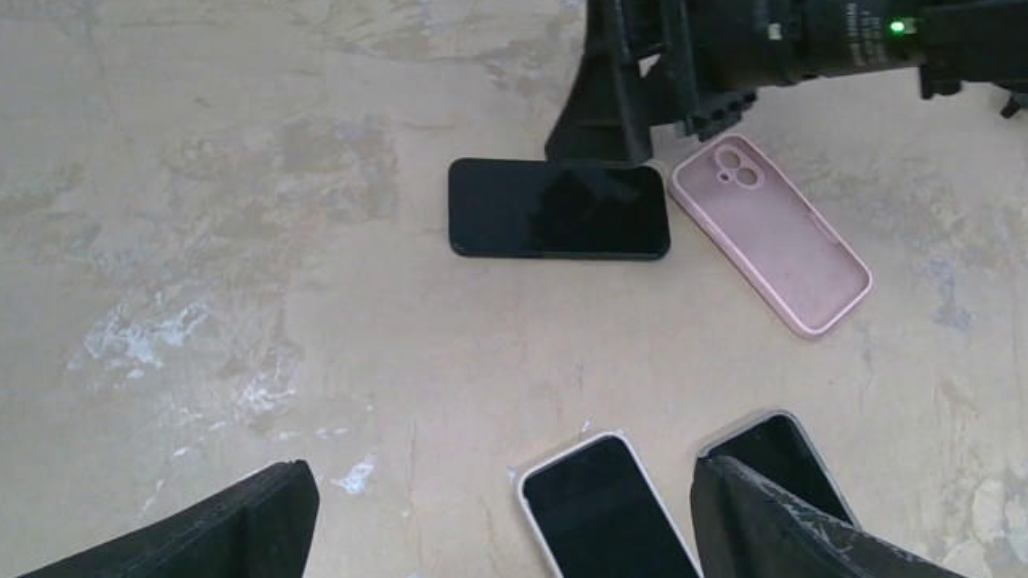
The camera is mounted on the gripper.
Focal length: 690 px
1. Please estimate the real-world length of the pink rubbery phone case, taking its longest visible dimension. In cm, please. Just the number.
15.4
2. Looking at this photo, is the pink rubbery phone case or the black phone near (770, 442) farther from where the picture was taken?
pink rubbery phone case
